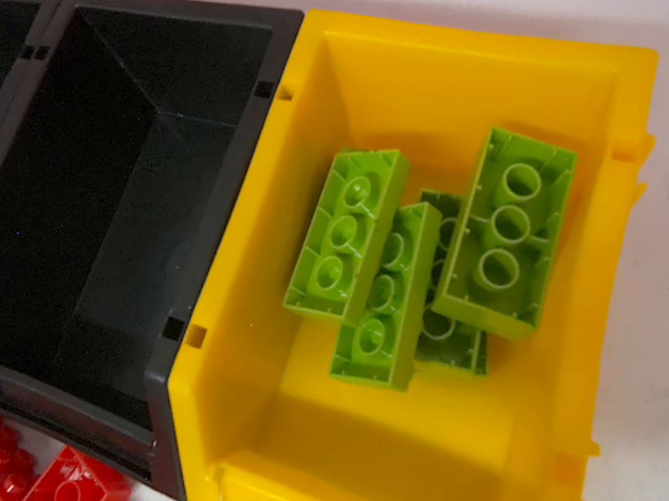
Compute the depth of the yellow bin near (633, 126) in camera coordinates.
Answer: 0.175 m
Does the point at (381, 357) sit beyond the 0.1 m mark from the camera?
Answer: yes
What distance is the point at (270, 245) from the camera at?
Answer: 0.208 m
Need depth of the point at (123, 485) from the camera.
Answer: 0.235 m
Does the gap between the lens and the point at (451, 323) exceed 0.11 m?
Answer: yes
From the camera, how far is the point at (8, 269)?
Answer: 0.247 m
